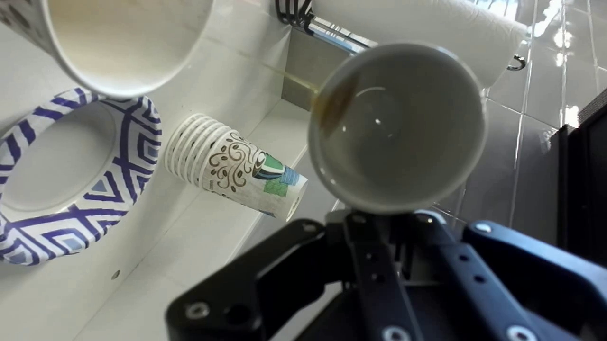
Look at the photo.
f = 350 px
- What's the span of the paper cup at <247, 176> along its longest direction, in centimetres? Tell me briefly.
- Around 11.9 cm, longest side.
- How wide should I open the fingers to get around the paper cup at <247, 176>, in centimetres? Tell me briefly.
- 6.8 cm, roughly.
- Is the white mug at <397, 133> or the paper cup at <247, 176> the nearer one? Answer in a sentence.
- The white mug is in front.
